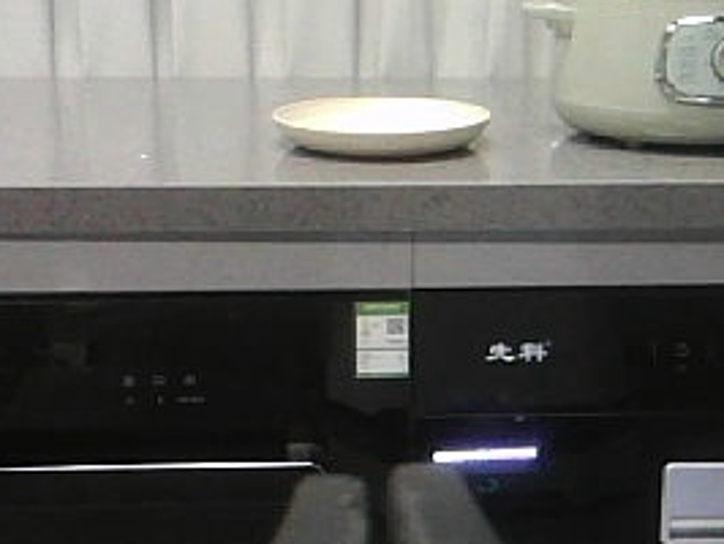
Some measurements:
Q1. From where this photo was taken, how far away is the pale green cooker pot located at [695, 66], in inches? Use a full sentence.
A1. The range from the camera to the pale green cooker pot located at [695, 66] is 43.2in.

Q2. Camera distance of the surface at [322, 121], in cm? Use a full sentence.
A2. The surface at [322, 121] has a depth from the camera of 122.5cm.

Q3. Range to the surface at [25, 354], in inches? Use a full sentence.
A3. Relative to the camera, the surface at [25, 354] sits at a depth of 42.1in.

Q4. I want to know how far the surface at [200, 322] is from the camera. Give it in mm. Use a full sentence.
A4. From where the picture was taken, the surface at [200, 322] is about 1069mm away.

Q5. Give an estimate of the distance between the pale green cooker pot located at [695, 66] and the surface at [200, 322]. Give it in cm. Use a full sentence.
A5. The pale green cooker pot located at [695, 66] and the surface at [200, 322] are 45.2cm apart.

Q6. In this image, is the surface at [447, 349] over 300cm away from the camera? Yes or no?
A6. no

